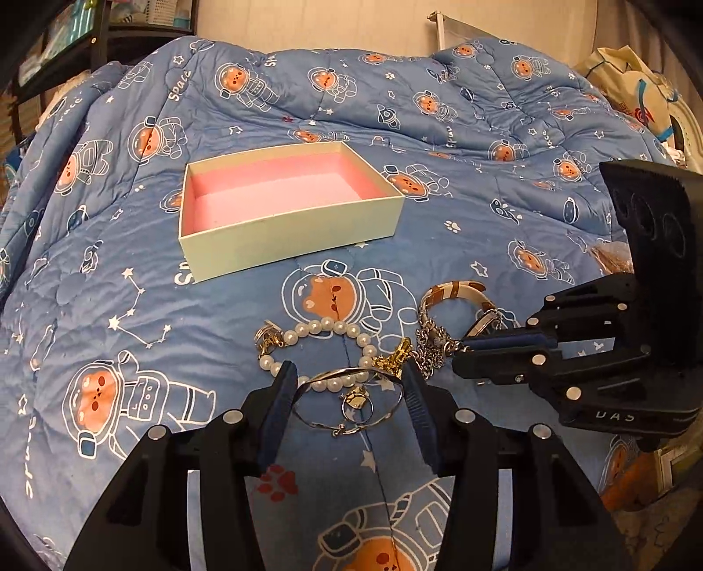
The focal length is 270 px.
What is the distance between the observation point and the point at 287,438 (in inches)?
5.11

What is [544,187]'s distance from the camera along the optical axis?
379 mm

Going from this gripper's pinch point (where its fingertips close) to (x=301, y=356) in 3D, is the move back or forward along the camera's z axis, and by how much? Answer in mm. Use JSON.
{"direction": "forward", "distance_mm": 40}

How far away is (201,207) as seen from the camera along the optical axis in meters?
0.269

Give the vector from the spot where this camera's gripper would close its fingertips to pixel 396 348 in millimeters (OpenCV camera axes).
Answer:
(32, 2, 53)

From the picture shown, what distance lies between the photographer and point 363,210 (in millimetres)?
227

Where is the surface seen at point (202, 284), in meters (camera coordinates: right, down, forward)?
(-0.122, -0.009, 0.198)

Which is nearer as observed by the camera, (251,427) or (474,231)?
(251,427)

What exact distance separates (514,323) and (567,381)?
0.427 ft

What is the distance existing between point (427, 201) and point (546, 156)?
0.421 m

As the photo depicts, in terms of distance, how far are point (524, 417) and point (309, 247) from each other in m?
0.222

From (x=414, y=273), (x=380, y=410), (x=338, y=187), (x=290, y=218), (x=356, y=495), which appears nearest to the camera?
(x=356, y=495)

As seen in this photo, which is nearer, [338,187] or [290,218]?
[290,218]

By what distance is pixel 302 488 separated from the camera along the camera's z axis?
11.0cm

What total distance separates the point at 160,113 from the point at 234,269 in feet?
1.145

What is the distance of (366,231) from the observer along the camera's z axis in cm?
24.9

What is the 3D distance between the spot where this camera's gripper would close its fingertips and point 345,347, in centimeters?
5.0

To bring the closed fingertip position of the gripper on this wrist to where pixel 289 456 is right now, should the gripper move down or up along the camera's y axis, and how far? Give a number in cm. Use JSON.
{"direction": "down", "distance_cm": 5.0}

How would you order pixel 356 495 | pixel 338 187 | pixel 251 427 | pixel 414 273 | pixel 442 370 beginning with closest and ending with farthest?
pixel 251 427 < pixel 356 495 < pixel 442 370 < pixel 414 273 < pixel 338 187

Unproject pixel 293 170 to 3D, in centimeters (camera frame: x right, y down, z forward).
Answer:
(-7.3, -16.1, 31.5)

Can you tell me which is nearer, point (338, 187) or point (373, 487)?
point (373, 487)

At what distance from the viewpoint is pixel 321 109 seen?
447mm

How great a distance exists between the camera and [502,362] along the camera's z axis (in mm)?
118

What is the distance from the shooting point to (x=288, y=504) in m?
0.102

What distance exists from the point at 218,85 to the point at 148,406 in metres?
0.503

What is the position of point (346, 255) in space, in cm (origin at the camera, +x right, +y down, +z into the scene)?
(-0.3, -3.7, 24.7)

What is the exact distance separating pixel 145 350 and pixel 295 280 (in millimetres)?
133
